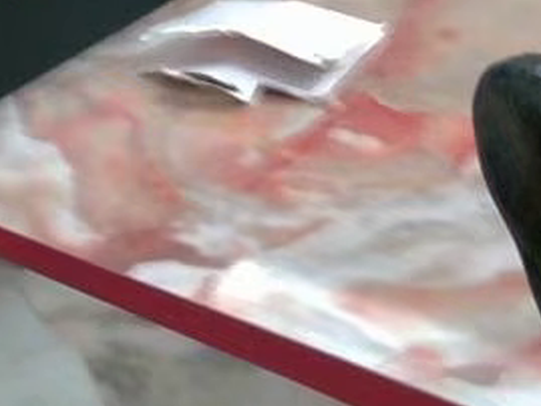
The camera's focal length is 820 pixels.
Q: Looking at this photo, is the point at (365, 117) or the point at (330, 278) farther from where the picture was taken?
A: point at (365, 117)
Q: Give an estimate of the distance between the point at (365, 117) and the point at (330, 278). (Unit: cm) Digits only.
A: 11.6
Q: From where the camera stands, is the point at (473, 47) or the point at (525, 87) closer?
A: point at (525, 87)
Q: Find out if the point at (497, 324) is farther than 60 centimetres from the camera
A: no
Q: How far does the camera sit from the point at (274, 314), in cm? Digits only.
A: 26.8
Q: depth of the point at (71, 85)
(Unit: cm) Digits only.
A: 43.2
